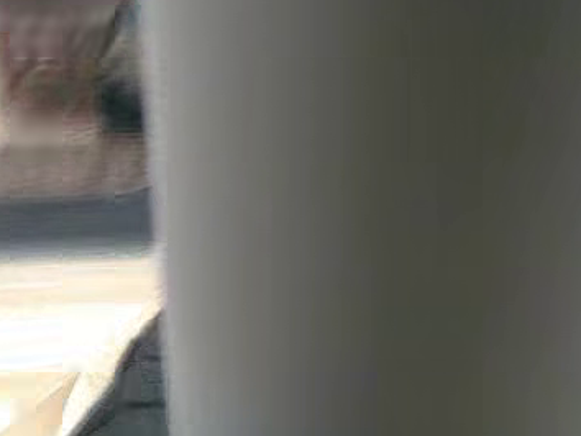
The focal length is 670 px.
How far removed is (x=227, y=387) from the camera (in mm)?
61

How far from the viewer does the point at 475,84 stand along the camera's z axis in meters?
0.05

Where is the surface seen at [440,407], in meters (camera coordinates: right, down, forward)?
(0.012, 0.016, 0.055)

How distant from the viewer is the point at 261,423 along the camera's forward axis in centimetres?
6.0

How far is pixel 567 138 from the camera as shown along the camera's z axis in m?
0.05

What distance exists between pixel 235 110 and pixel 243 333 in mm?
19

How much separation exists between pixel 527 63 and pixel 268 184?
2.0 cm

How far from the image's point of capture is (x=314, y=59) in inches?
1.88

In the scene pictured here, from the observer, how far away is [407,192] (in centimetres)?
4.9

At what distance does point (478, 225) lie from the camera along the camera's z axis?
5.0cm

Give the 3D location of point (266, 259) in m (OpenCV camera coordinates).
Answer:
(-0.002, 0.003, 0.054)

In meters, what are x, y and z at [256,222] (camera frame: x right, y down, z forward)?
(-0.003, 0.000, 0.054)

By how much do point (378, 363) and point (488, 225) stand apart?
1.4 centimetres

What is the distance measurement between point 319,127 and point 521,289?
0.02m

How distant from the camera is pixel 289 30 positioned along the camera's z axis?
48 mm

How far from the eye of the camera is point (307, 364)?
56 millimetres
